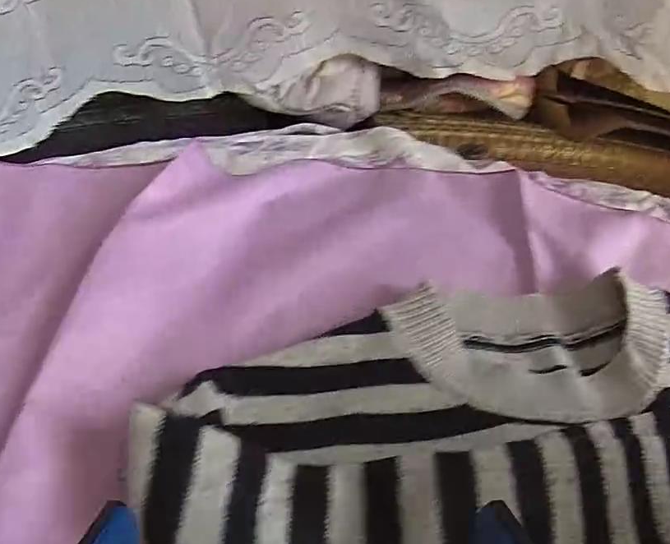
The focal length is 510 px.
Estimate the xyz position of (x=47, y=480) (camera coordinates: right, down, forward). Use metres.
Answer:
(-0.116, 0.078, 0.165)

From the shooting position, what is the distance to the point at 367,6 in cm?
39.8

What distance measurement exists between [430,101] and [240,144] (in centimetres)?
19.1

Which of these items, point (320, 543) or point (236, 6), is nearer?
point (320, 543)

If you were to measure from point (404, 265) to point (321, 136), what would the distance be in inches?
7.40

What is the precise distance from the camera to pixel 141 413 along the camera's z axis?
167 mm

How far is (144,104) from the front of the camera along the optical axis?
438 millimetres

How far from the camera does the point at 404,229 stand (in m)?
0.30

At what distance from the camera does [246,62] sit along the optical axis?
42.7 cm

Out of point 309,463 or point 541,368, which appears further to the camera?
point 541,368

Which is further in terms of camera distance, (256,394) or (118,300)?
(118,300)

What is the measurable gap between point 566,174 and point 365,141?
0.21 m

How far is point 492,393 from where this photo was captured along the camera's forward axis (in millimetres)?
216

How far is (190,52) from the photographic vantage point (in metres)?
0.42

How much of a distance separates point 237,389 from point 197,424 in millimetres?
40

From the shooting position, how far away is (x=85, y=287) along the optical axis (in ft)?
0.77

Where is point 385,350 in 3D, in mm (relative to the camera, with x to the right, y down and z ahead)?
(24, 36, 232)

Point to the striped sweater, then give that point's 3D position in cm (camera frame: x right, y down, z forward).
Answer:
(394,537), at (2.2, 9.1, 15.7)
